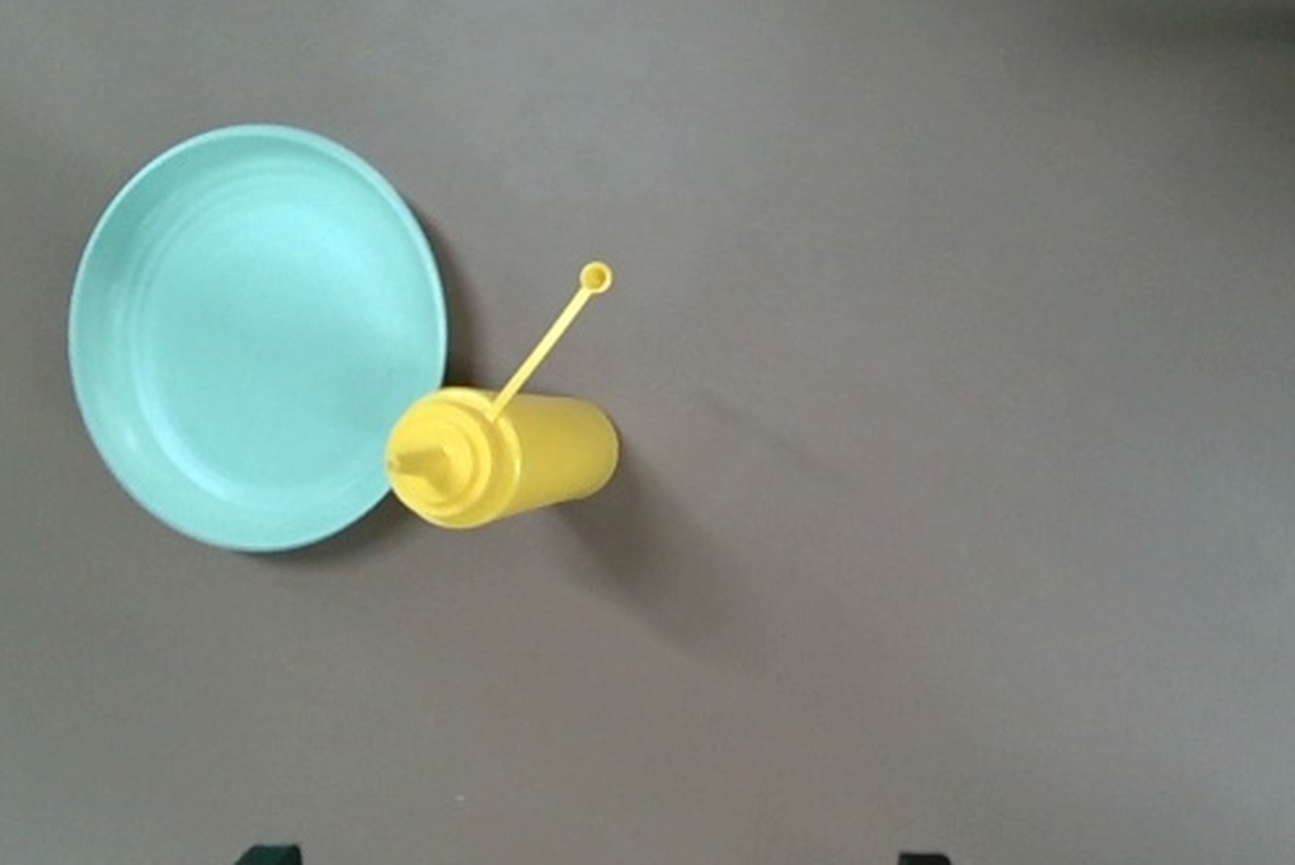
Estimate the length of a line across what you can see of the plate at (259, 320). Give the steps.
True size ≈ 20.0 cm
Opposite edges: (165, 521), (341, 151)
Apparent size = √((341 − 165)² + (521 − 151)²) = 410 px
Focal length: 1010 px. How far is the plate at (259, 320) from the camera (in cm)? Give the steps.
Distance from the camera = focal length × true size / apparent size = 1010 × 20.0 / 410 = 49.3 cm
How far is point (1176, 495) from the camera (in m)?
0.426
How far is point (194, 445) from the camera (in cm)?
50.7
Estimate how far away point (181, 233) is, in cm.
49.7
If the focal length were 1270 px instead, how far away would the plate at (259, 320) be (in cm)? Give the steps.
Distance from the camera = focal length × true size / apparent size = 1270 × 20.0 / 410 = 62.0 cm
